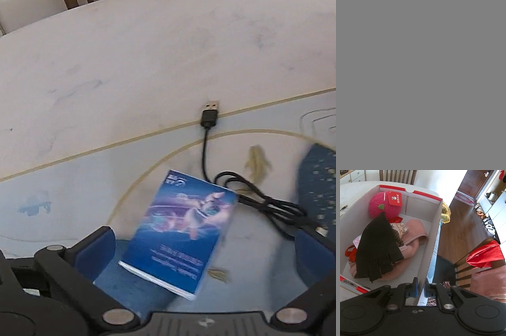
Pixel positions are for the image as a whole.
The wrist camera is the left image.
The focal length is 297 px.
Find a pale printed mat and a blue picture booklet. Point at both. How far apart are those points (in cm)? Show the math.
Pale printed mat: at (12, 212), depth ≈ 22.3 cm
Blue picture booklet: at (181, 232), depth ≈ 18.0 cm
Gap in the image plane ≈ 16.0 cm
Depth gap = 22.3 − 18.0 = 4.3 cm
Straight-line distance = √(gap in the image plane² + depth gap²) = √(16.0² + 4.3²) = 16.6 cm
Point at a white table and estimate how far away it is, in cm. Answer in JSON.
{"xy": [130, 54], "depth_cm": 32.4}
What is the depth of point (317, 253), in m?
0.108
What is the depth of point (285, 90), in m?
0.281
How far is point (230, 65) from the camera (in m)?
0.304
